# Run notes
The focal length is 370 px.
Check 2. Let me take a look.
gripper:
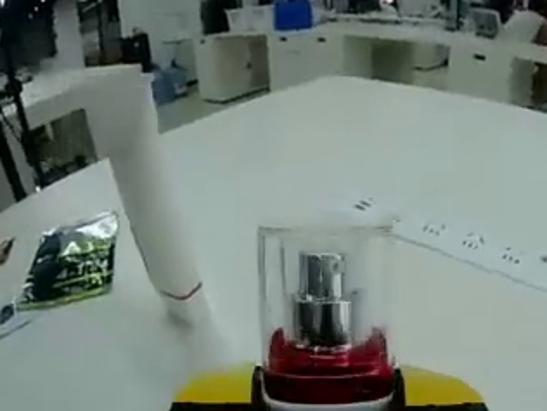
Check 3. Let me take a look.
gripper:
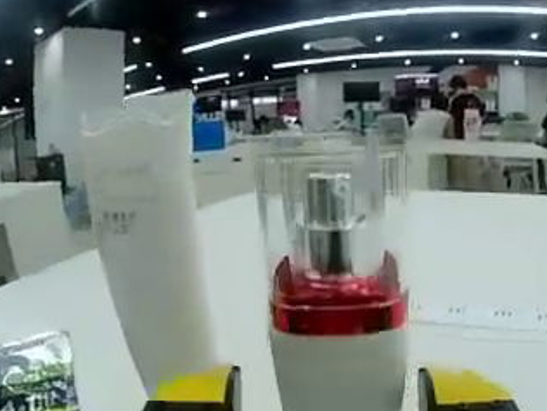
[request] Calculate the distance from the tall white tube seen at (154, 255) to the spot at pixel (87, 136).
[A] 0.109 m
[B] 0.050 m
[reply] [B] 0.050 m
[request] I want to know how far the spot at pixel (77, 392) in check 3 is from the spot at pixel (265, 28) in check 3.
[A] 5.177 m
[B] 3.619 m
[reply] [A] 5.177 m
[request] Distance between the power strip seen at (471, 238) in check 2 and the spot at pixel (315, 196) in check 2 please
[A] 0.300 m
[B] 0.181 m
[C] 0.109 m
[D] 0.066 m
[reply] [B] 0.181 m
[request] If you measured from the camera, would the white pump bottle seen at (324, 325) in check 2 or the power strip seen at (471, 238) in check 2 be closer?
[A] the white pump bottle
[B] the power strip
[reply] [A] the white pump bottle
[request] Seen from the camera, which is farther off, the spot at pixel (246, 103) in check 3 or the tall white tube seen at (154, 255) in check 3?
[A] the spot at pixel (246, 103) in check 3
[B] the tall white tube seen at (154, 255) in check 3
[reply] [A] the spot at pixel (246, 103) in check 3
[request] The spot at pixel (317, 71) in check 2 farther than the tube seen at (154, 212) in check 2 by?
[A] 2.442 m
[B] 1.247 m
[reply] [A] 2.442 m
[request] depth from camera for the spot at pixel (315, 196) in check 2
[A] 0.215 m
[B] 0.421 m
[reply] [B] 0.421 m
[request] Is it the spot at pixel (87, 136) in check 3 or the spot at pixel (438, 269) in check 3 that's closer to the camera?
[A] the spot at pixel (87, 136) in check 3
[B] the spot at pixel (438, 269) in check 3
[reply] [A] the spot at pixel (87, 136) in check 3
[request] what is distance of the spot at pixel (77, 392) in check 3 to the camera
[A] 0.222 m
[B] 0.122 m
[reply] [A] 0.222 m
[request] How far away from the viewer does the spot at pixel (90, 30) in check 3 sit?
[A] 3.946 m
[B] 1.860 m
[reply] [A] 3.946 m
